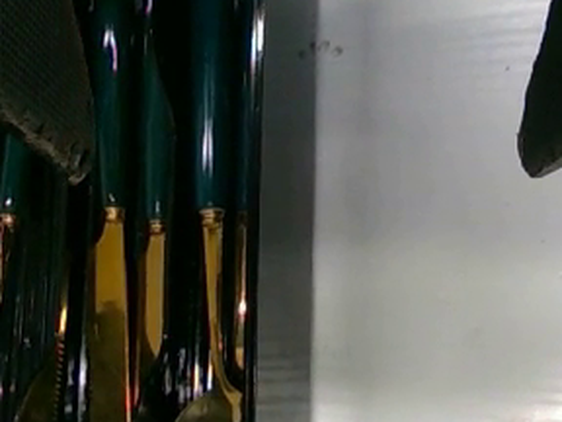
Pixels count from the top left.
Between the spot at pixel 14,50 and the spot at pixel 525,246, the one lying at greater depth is the spot at pixel 525,246.
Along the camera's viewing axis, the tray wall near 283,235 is 224 mm out.
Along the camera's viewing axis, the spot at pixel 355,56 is 259 mm out.
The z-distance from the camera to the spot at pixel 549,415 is 219 mm.
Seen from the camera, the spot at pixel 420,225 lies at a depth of 242 mm.
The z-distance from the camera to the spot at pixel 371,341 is 240 mm.
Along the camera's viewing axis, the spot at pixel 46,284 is 276 mm out.
